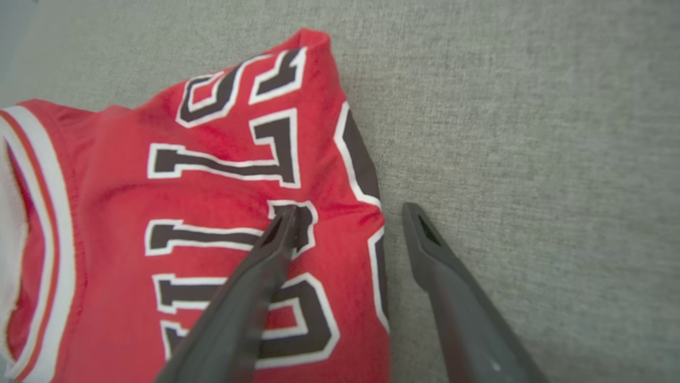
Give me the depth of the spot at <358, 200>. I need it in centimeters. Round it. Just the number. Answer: 9
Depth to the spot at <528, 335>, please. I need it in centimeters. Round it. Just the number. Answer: 8
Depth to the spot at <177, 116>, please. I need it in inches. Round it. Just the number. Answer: 4
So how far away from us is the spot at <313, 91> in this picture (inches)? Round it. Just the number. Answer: 3
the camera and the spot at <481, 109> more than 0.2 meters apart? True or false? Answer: False
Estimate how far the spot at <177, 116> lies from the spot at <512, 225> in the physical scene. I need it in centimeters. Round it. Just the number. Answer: 13
